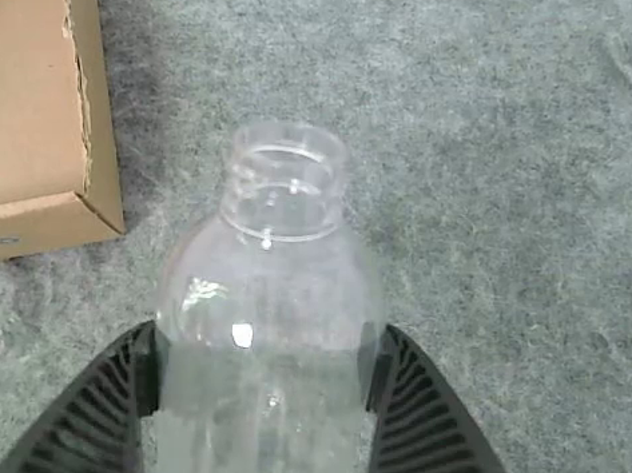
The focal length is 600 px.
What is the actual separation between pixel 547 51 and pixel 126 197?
0.187 m

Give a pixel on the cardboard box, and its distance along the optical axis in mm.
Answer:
(90, 124), 219 mm

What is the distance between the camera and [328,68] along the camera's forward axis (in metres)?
0.261

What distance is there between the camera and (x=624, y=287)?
0.779 ft

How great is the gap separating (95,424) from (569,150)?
0.709 feet

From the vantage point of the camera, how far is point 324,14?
26.6cm

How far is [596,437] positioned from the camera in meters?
0.227

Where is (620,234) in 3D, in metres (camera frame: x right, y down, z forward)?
(0.119, -0.001, 0.242)

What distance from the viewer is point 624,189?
246mm

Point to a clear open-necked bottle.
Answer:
[269,326]

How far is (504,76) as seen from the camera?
25.7cm

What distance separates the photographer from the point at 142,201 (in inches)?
9.89

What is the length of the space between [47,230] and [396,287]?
0.135 meters

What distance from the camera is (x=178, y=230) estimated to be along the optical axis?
0.248 m

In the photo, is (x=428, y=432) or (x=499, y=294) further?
(x=499, y=294)

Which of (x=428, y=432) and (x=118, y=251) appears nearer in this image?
(x=428, y=432)

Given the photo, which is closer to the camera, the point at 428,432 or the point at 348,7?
the point at 428,432

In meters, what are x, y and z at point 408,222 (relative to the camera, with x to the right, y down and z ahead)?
(0.037, -0.006, 0.246)

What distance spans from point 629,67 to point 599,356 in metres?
0.119
